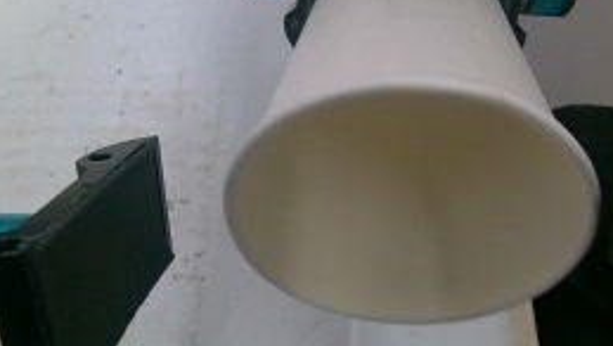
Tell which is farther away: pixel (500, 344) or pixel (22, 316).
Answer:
pixel (500, 344)
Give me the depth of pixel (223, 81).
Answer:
about 28.3 centimeters
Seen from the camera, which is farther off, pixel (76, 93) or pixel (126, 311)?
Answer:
pixel (76, 93)
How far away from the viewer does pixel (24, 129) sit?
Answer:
about 27.0 centimeters
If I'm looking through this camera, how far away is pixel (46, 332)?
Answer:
about 7.0 centimeters
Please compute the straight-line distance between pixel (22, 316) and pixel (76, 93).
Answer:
about 23.4 centimeters
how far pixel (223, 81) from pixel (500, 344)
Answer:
about 19.2 centimeters
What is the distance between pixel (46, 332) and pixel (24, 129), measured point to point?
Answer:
about 23.1 centimeters
